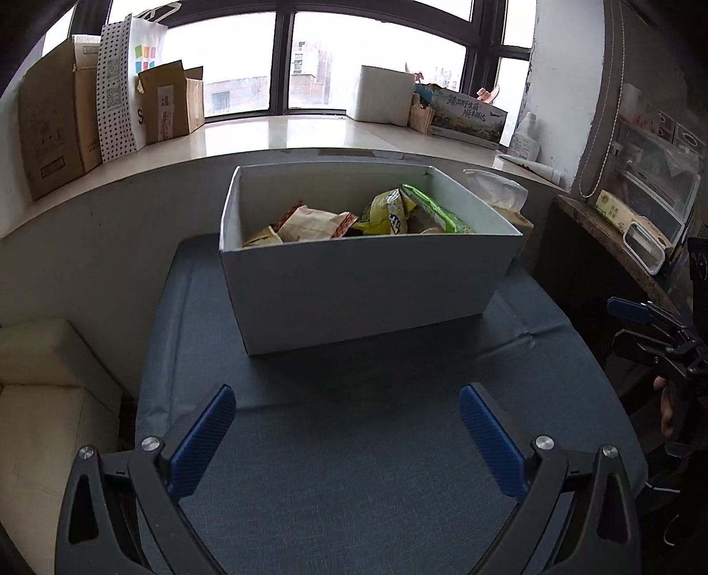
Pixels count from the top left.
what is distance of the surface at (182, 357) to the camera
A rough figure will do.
About 233 millimetres.
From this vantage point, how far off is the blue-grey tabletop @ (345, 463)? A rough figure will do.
About 186 millimetres.
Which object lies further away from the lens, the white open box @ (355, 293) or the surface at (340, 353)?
The surface at (340, 353).
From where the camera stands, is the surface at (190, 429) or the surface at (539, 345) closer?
The surface at (190, 429).
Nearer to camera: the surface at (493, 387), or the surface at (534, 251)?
The surface at (493, 387).
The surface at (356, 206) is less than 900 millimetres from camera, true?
Yes.
